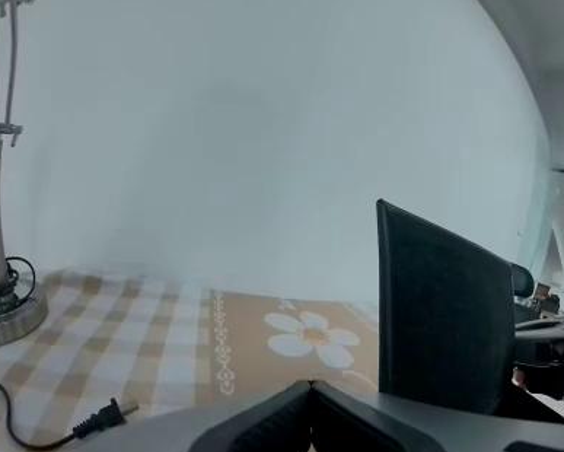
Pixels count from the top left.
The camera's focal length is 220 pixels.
- Please give distance of the spot at pixel (120, 266) from the spot at pixel (185, 314). Use inches.
- ~7.4 inches
- Please give distance of the spot at pixel (414, 191) from the spot at pixel (258, 317). Use inches.
- ~22.6 inches
- Please give distance of the spot at pixel (300, 140) from the spot at pixel (169, 321). Use inches.
- ~17.0 inches
- Judge whether the spot at pixel (258, 317) lies more than 7 inches away from the camera. Yes or no?
- yes
